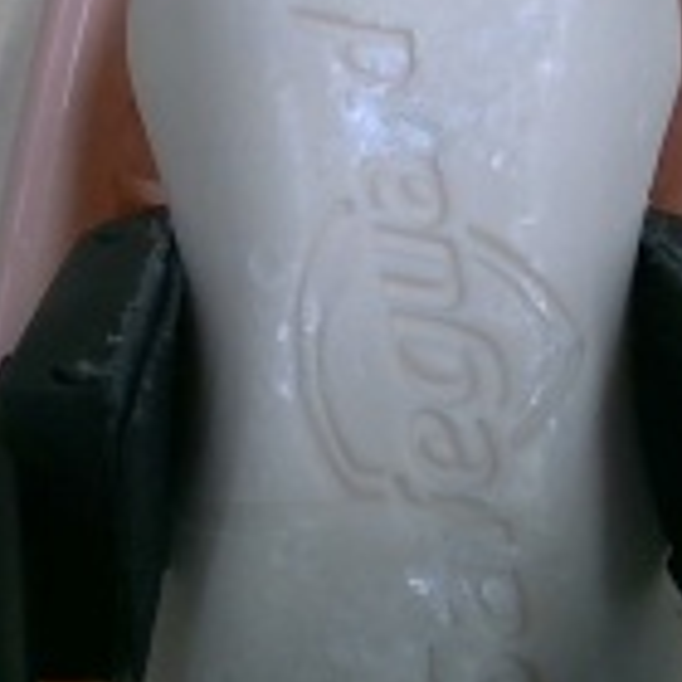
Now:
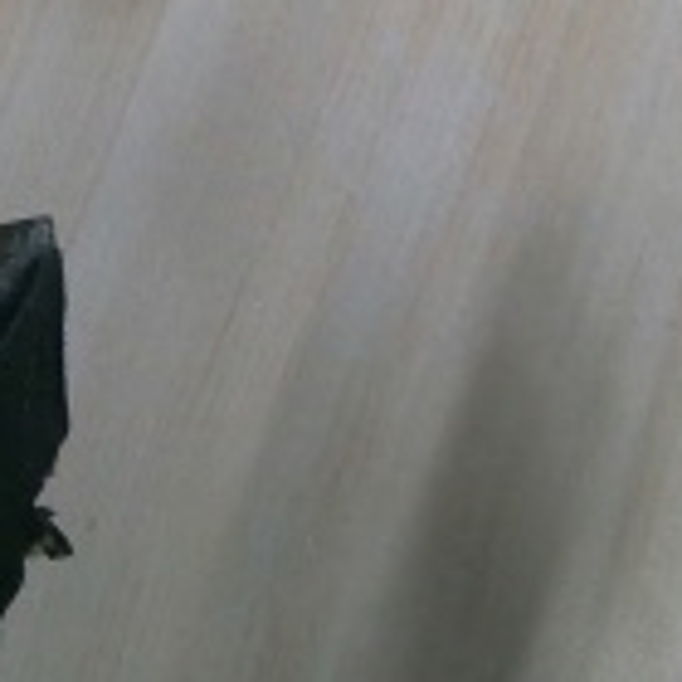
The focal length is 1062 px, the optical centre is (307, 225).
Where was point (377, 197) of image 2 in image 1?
out of view
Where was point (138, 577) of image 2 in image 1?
out of view
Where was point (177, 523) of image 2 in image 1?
out of view
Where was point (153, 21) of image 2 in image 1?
out of view
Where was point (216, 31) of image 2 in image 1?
out of view
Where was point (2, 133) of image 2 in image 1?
out of view
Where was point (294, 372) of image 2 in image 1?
out of view
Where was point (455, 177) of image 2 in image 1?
out of view
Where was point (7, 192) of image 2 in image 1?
out of view
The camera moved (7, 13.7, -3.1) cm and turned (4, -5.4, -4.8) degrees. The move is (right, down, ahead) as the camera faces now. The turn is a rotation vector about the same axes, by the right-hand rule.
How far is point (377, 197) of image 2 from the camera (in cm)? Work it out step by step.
Match in image 1: out of view, so can't triangulate
Estimated depth ~ 14.8 cm
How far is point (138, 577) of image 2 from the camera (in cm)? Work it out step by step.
Match in image 1: out of view, so can't triangulate
Estimated depth ~ 14.2 cm
